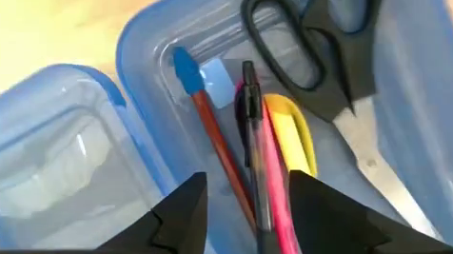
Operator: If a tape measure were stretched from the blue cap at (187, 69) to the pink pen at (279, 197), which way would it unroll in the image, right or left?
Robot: Right
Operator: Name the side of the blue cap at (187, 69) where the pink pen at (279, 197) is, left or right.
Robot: Right
